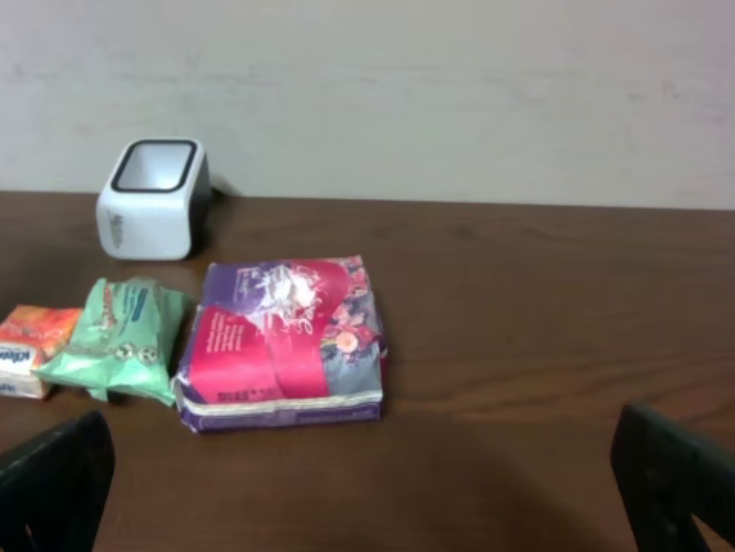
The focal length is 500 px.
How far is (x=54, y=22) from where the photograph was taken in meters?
0.50

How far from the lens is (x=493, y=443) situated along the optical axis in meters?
0.30

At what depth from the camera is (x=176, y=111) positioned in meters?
0.55

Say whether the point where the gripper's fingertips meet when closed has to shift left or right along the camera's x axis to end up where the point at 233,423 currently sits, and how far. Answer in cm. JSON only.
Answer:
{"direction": "left", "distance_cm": 7.7}

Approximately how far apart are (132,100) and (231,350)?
0.40 m

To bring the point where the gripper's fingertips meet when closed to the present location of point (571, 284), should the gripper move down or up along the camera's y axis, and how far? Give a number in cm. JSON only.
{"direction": "up", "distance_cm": 2.7}

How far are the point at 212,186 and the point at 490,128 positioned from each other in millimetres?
337

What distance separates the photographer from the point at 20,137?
568 millimetres

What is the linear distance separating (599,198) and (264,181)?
409mm

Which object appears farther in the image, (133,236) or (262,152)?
(262,152)

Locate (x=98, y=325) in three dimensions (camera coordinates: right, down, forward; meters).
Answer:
(-0.186, 0.034, 0.338)

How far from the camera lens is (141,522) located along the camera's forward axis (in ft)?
0.83

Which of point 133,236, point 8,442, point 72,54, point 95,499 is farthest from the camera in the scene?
point 72,54

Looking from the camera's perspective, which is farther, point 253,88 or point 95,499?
point 253,88

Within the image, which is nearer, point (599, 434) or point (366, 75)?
point (599, 434)

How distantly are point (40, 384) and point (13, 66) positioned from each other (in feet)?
1.35

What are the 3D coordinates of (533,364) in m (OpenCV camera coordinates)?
(0.121, 0.064, 0.365)

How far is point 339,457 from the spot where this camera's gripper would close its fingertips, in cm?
20.8

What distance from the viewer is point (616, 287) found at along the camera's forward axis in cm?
45.7

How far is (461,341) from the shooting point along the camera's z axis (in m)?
0.39

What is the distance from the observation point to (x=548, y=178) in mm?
597

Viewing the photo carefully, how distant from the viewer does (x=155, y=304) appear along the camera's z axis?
35.3cm

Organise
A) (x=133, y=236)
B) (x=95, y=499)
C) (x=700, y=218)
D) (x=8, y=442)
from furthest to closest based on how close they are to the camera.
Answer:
1. (x=700, y=218)
2. (x=133, y=236)
3. (x=8, y=442)
4. (x=95, y=499)

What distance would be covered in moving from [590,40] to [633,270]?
0.797ft

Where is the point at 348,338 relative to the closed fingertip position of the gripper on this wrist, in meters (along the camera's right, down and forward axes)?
(-0.009, 0.003, 0.203)

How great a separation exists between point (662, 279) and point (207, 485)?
16.94 inches

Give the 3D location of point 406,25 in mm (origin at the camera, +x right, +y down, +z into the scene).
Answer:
(40, -257, 508)
